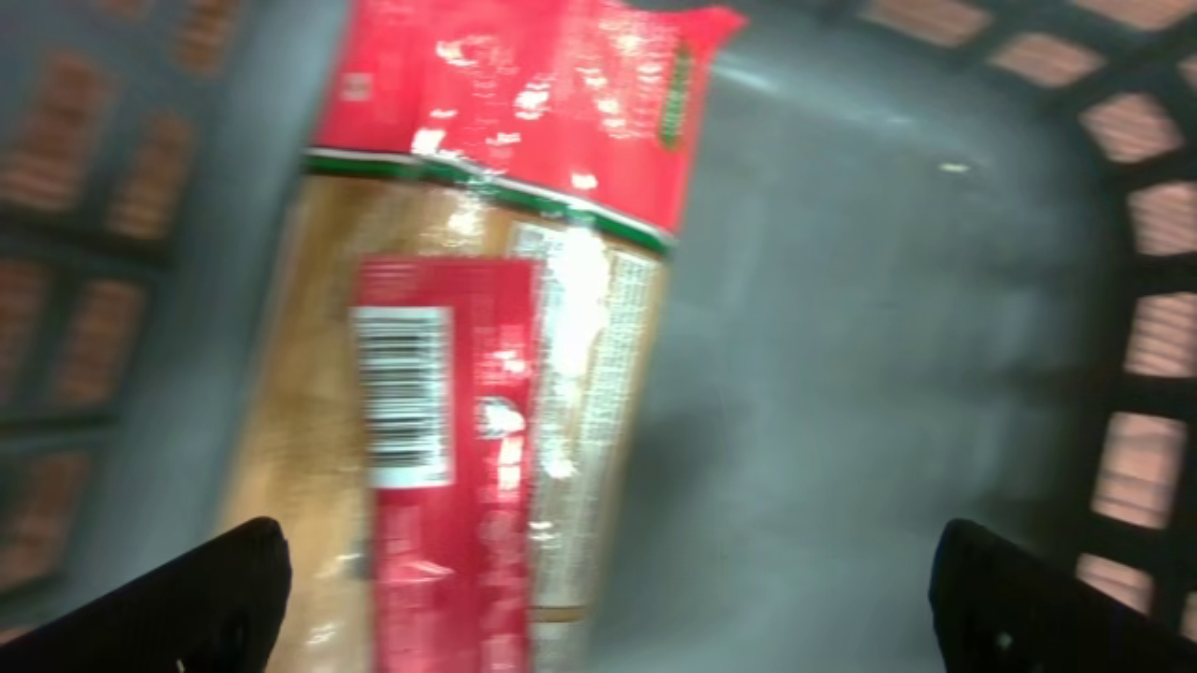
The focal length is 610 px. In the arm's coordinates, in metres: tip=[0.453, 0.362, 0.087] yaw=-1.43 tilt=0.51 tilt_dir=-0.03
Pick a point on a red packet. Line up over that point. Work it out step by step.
Red packet: at (446, 307)
Spot straight below the gripper: (574, 481)
Offset right in the image ≈ -0.027 m
Offset up in the image ≈ 0.040 m
Image right, in the arm's axes = (cos(yaw), sin(yaw)) = (cos(-1.43), sin(-1.43)) = (0.140, -0.990)
Image up, in the arm's axes = (-sin(yaw), cos(yaw)) = (0.990, 0.140)
Move = offset right × image right + offset up × image up = -0.027 × (0.140, -0.990) + 0.040 × (0.990, 0.140) = (0.036, 0.032) m
Target = tip + move = (0.453, 0.362) + (0.036, 0.032) = (0.489, 0.394) m
Length of the move = √(0.036² + 0.032²) = 0.048 m
Lined up to begin with (within 0.02 m)? 0.048 ≥ 0.02, so no
